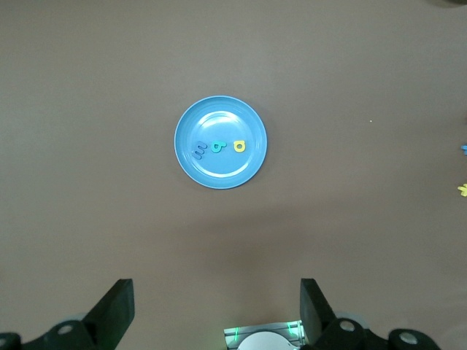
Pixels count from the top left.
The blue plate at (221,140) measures 19.7 centimeters across.
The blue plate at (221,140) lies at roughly 62.1 centimeters from the camera.
